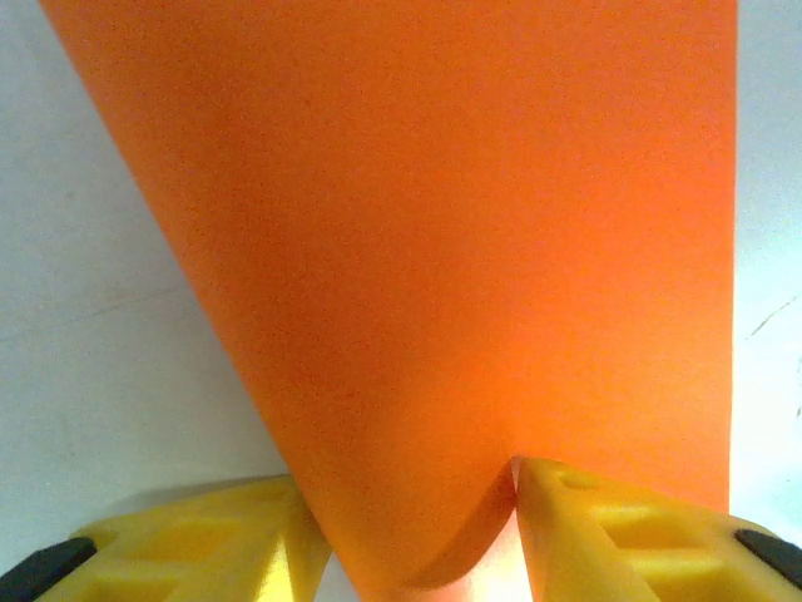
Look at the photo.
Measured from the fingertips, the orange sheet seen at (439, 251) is 1.8 inches away.
